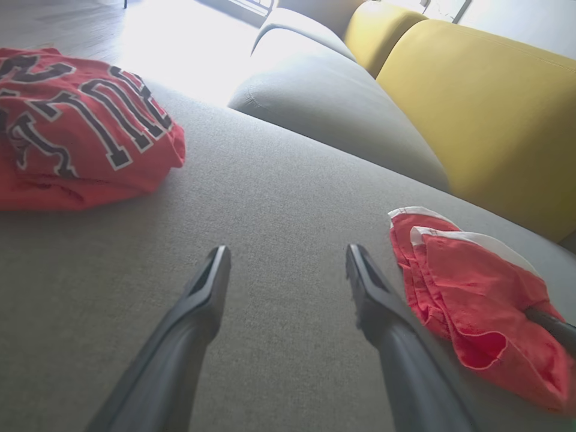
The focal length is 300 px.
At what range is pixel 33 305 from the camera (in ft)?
0.482

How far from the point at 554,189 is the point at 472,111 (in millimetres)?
270

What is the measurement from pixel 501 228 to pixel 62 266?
54.8cm

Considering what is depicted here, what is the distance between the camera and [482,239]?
0.276 m

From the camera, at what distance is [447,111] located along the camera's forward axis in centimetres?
83.9

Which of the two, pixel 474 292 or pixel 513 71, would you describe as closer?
pixel 474 292

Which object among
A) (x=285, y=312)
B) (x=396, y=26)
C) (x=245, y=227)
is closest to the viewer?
(x=285, y=312)

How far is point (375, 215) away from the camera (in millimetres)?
324

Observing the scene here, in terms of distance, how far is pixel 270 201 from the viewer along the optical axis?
0.895 feet

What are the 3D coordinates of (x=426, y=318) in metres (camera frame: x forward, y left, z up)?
(0.225, -0.105, -0.078)

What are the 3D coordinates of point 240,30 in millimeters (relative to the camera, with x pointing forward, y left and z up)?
(2249, 377, 1458)

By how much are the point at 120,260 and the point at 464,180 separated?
757mm

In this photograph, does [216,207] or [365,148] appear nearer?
[216,207]

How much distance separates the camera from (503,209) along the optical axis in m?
0.677

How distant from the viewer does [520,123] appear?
0.619m

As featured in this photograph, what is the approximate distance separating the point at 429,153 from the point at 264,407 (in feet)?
2.349

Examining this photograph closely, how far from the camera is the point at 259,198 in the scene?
0.270 metres

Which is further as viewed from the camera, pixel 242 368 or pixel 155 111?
pixel 155 111

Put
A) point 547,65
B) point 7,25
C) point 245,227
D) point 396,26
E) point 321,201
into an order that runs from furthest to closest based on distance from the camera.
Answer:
point 396,26, point 7,25, point 547,65, point 321,201, point 245,227

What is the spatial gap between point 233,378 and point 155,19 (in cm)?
212.5

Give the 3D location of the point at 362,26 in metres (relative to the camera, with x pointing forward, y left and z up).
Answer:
(1.728, -0.445, 1.147)

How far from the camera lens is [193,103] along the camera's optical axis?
0.368m

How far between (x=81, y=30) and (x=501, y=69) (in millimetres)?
1592
